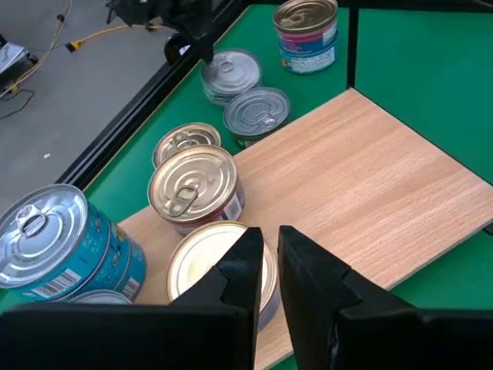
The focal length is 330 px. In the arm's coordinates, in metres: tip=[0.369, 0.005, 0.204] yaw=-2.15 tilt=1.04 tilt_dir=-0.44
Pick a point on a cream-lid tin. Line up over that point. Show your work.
Cream-lid tin: at (195, 257)
Spot straight below the gripper: below the image
Gap right in the image: about -0.071 m
Gap up in the image: about 0.066 m
Image right, in the arm's axes = (cos(yaw), sin(yaw)) = (cos(-2.15), sin(-2.15)) = (-0.547, -0.837)
Image up, in the arm's axes = (-sin(yaw), cos(yaw)) = (0.837, -0.547)
Move = gap right * image right + gap up * image up = -0.071 * (-0.547, -0.837) + 0.066 * (0.837, -0.547) = (0.094, 0.023) m
Target = tip + move = (0.369, 0.005) + (0.094, 0.023) = (0.463, 0.028) m
Distance to move = sqrt(0.094^2 + 0.023^2) = 0.097 m
Lined up before the move (within 0.02 m)? 0.097 >= 0.02, so no
